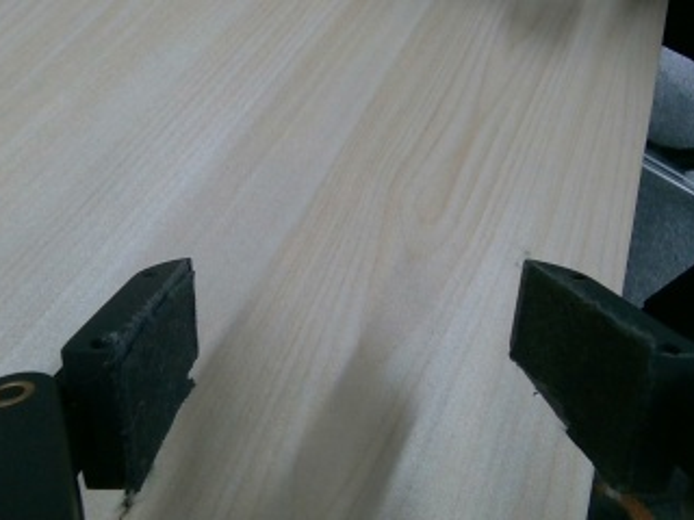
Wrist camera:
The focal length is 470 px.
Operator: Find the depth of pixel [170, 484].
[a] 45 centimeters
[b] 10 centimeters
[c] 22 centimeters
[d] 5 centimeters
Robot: b
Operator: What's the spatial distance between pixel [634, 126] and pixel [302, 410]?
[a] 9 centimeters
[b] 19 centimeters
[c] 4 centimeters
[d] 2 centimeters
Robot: b
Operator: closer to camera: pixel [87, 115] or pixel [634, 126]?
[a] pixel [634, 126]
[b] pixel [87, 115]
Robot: b
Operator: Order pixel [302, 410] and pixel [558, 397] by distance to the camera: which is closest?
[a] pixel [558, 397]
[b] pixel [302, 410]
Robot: a
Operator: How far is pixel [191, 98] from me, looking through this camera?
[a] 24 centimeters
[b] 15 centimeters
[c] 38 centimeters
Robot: b
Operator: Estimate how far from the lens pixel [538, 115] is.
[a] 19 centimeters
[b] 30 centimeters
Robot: a
